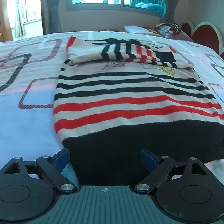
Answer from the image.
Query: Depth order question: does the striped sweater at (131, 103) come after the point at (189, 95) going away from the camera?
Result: No
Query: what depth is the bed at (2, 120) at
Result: 18.6 centimetres
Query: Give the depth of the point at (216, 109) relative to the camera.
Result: 26.2 centimetres
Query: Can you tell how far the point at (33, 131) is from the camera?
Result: 18.4 centimetres
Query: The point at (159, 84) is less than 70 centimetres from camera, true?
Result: Yes
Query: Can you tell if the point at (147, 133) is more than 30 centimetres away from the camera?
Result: No
